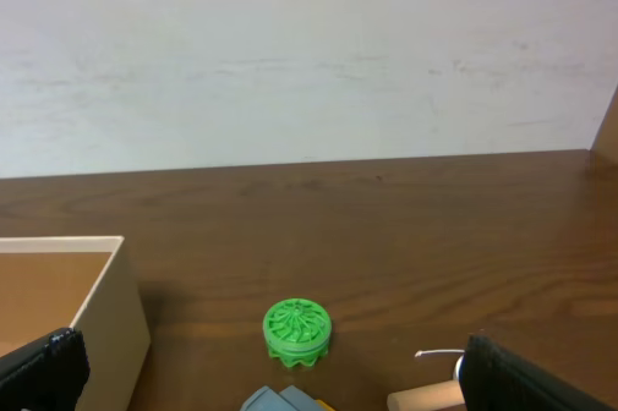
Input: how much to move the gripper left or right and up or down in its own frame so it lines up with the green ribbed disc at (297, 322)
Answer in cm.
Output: Move 2.1 cm to the right and 12.3 cm down.
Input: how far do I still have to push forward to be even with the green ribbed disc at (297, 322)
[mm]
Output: Looks like 167 mm.
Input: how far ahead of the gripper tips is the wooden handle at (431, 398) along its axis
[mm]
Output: Something like 111 mm.
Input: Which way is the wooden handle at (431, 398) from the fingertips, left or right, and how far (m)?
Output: Approximately 0.104 m to the right.
